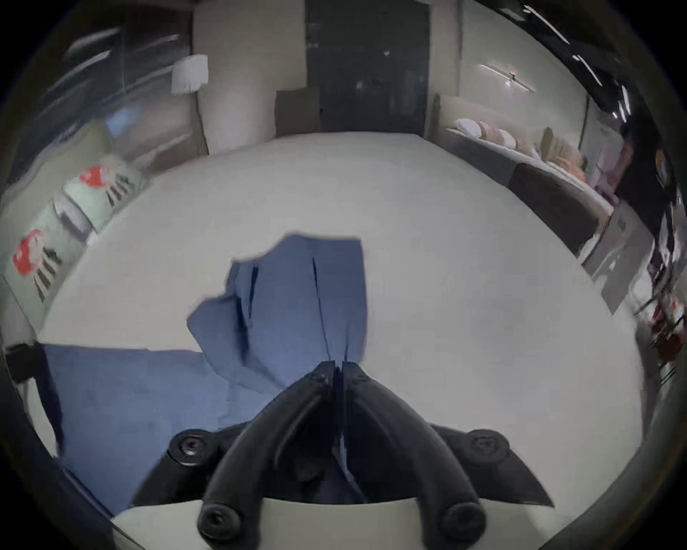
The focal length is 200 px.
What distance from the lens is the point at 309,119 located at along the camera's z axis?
4.208 ft

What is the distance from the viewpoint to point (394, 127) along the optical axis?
207.7 cm

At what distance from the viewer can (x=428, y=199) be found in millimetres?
323

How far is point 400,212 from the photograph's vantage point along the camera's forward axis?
0.948ft

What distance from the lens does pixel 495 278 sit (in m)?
0.198

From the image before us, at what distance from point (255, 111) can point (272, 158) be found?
6.783 feet

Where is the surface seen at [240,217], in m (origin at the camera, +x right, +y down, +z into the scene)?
(-0.167, -0.095, 0.294)

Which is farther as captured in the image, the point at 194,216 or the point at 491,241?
the point at 194,216

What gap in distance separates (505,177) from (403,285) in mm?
1708

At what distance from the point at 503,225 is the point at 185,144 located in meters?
2.653

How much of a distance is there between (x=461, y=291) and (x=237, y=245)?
275 mm

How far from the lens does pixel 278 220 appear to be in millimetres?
281

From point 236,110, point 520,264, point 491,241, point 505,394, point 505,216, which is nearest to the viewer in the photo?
point 505,394

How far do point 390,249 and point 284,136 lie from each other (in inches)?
65.89

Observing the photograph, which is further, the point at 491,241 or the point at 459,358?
the point at 491,241

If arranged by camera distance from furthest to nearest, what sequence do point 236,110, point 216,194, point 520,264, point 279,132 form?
1. point 236,110
2. point 279,132
3. point 216,194
4. point 520,264

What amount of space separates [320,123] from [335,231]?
1.560 m

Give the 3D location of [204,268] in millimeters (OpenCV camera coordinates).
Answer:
(-176, -10, 219)

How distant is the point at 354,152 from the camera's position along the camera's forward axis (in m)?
0.548

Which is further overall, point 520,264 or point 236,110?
point 236,110

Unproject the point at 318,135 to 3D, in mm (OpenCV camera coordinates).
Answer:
(-119, -678, 828)

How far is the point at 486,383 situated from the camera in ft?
0.404

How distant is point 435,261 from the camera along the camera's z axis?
0.217m
